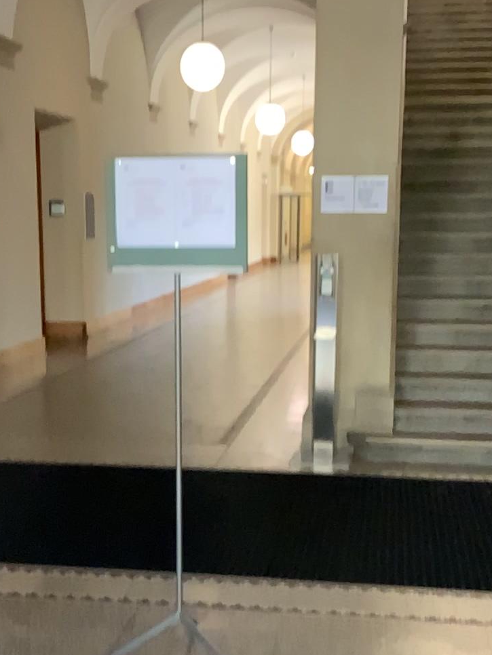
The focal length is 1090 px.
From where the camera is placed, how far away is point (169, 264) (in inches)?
151

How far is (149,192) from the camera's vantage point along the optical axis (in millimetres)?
3813

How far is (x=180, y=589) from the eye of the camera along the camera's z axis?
4.53 meters

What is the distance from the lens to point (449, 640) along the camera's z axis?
4042 millimetres

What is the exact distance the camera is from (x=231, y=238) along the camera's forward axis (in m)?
3.80

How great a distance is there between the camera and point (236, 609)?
438 cm

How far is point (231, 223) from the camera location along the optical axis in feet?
12.5
